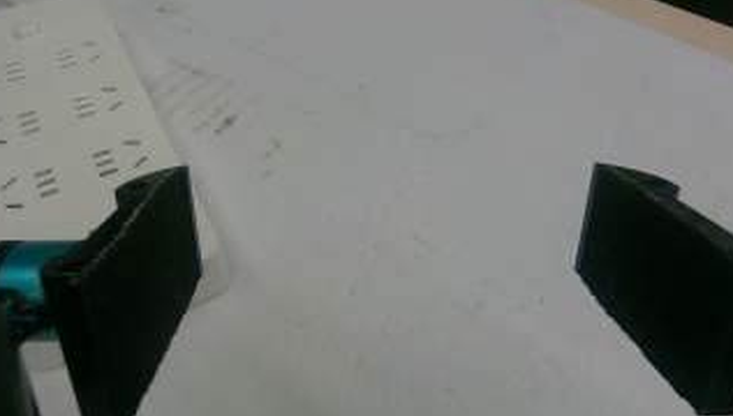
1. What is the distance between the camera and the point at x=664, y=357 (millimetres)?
86 mm.
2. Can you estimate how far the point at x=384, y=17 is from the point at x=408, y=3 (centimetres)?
2.6 cm.
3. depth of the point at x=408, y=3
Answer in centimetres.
37.3 cm.
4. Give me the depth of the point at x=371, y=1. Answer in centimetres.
37.1 cm.
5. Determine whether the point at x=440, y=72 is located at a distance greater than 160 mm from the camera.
Yes.
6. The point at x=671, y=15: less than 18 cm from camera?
No.
